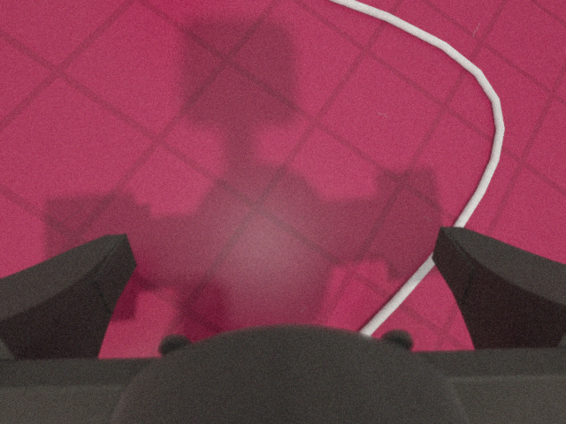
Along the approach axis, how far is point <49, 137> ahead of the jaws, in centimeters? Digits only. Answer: 4.1
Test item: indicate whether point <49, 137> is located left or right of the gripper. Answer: left
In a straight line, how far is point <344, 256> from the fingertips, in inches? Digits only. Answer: 1.7
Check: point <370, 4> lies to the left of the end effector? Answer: nope
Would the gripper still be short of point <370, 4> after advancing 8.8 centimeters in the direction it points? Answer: yep
